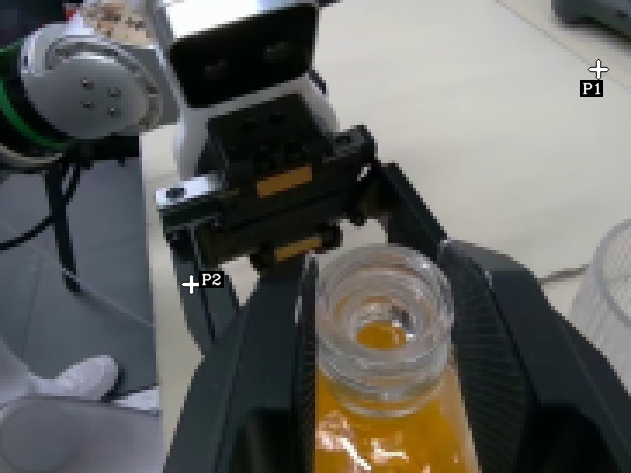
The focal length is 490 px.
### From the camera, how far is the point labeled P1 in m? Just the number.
0.407

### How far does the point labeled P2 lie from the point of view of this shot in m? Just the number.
0.144

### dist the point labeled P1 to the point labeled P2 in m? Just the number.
0.418

